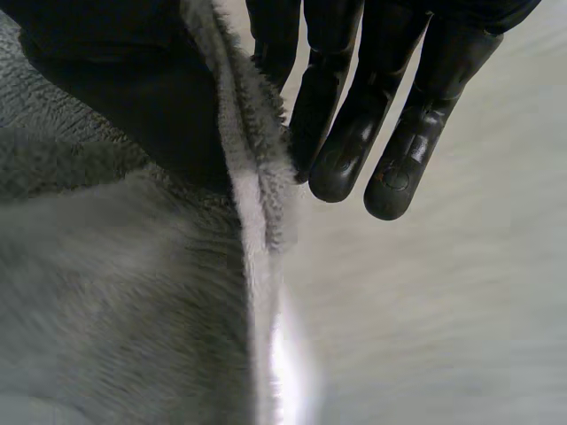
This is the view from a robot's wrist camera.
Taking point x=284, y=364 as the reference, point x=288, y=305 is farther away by 8.9 centimetres.
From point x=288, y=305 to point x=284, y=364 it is 11.5 centimetres.
